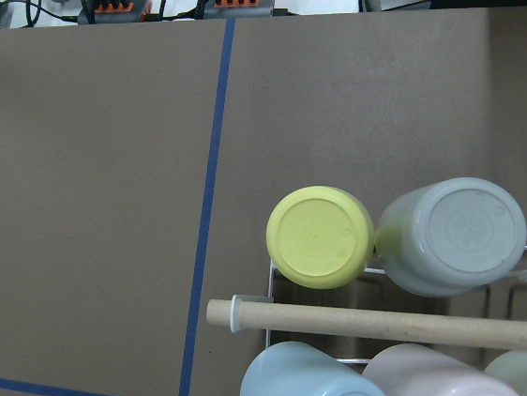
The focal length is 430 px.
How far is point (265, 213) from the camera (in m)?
0.415
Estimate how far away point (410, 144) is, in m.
0.400
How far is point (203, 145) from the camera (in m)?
0.441
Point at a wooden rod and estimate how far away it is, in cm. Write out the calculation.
Position in the image: (474, 332)
Edges: (385, 339), (387, 312)
Size in pixels = √((387 - 385)² + (339 - 312)²) = 27 px
Physical size ≈ 1.3 cm
Distance from the camera = focal length × physical size / size in pixels = 430 × 1.3 / 27 = 20.7 cm
